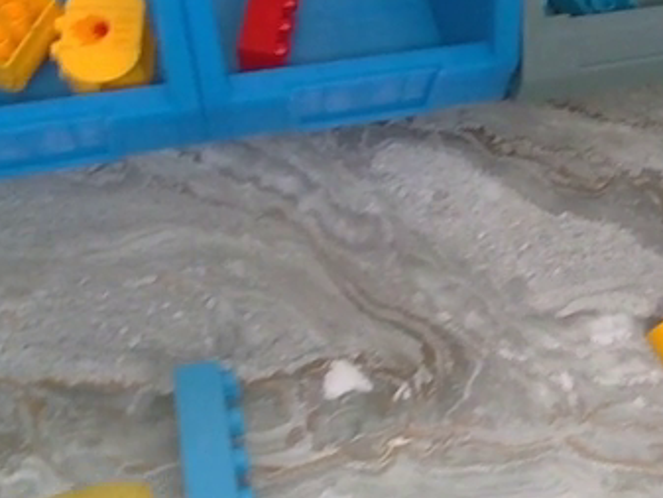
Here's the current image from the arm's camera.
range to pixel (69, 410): 13.6 in
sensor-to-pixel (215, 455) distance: 12.1 in
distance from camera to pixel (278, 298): 14.6 in
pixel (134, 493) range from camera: 3.6 in
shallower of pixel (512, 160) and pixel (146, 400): pixel (146, 400)
